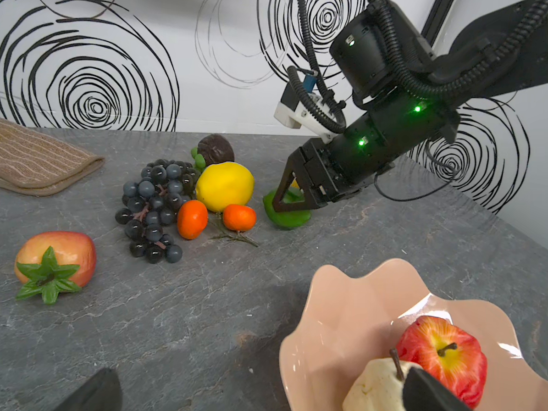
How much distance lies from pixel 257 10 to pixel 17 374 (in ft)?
2.083

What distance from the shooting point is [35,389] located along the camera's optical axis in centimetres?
21.3

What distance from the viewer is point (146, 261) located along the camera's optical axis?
0.329 metres

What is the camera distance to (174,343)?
10.48 inches

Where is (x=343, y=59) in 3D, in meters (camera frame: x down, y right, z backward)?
(-0.133, 0.067, -0.302)

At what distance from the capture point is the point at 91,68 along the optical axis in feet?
1.730

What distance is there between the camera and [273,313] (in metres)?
0.320

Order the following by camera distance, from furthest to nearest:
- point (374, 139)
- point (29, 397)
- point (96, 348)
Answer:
point (374, 139)
point (96, 348)
point (29, 397)

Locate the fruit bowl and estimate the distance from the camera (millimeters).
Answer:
(340,317), 293 millimeters

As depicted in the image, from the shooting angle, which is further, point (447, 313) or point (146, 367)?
point (447, 313)

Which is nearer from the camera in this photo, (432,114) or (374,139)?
(432,114)

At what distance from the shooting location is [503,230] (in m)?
0.618

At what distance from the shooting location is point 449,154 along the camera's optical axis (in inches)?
31.79

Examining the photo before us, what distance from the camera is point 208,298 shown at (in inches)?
12.30

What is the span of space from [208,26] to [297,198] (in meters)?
0.384

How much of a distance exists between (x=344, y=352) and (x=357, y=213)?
0.911 ft

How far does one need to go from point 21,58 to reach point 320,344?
1.943 feet

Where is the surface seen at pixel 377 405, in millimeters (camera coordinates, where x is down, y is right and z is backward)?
(120, 66, -200)
